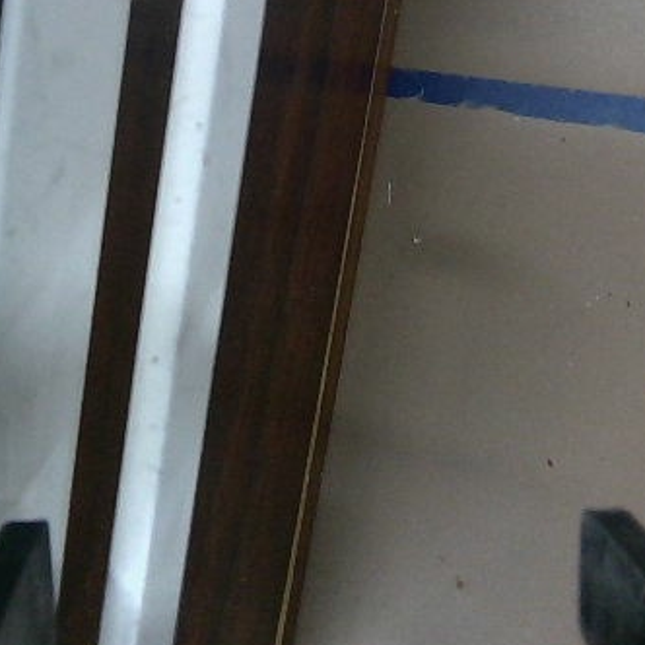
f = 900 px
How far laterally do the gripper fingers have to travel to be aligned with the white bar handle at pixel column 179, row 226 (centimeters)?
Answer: left 2.1 centimeters
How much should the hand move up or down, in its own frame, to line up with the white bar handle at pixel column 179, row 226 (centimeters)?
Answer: up 5.8 centimeters
